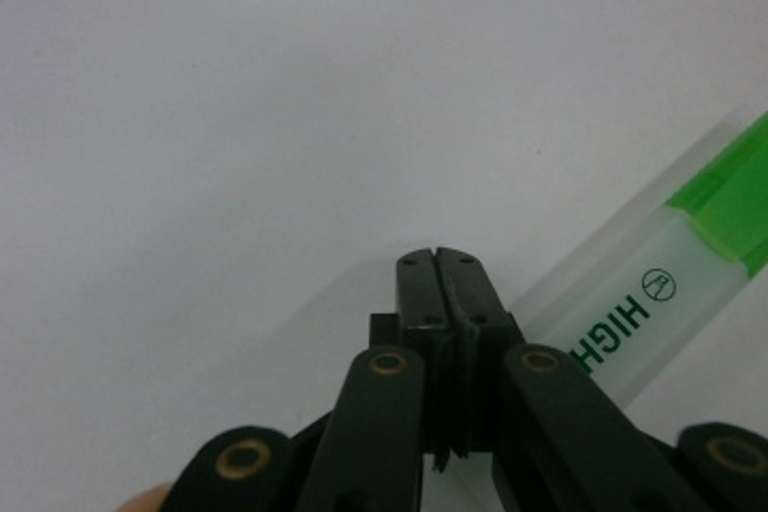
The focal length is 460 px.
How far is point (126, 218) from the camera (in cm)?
13.6
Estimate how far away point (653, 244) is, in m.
0.123
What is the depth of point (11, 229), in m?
0.135
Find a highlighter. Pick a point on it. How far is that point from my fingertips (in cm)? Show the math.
Where the fingertips would meet: at (436, 287), depth: about 11.4 cm
Highlighter: at (647, 297), depth: about 11.9 cm
Ahead = object depth - fingertip depth = 11.9 - 11.4 = 0.5 cm
Right of the fingertips: about 5.5 cm
Down from the fingertips: about 0.3 cm
Total distance = sqrt(ahead^2 + right^2 + down^2) = sqrt(0.5^2 + 5.5^2 + 0.3^2) = 5.5 cm
